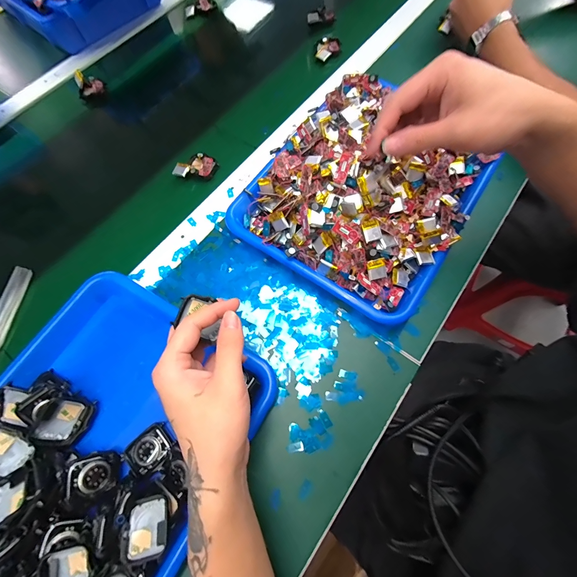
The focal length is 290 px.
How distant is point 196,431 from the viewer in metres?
0.20

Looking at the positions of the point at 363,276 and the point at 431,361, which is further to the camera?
the point at 431,361

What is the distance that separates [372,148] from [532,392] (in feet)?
0.87

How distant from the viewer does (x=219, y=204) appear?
0.40 metres

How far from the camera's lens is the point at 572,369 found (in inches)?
9.58

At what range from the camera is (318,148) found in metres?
0.37

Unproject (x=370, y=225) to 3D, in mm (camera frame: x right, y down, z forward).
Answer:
(87, -66, 306)

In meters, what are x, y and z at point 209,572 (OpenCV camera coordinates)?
(-0.051, 0.183, 0.188)

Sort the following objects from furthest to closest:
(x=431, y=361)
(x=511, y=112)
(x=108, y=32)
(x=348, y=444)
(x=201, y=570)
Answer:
(x=108, y=32), (x=431, y=361), (x=348, y=444), (x=511, y=112), (x=201, y=570)

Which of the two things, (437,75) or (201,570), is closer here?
(201,570)

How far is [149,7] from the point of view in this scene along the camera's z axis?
1.879ft

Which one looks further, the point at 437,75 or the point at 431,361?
the point at 431,361

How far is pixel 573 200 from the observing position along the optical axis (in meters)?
0.27

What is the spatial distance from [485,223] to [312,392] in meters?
0.30

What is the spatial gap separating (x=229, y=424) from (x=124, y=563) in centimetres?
15.5

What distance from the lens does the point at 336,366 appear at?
318 millimetres

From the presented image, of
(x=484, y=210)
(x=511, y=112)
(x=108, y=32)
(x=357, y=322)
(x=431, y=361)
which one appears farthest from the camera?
(x=108, y=32)

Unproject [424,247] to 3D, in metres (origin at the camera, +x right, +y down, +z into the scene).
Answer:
(0.154, -0.047, 0.329)

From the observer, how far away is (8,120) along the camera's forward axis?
1.620ft

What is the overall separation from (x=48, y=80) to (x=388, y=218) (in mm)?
644

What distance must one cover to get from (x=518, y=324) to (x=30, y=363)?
4.473 feet

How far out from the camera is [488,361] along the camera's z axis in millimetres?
442

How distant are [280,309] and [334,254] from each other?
8.8 cm
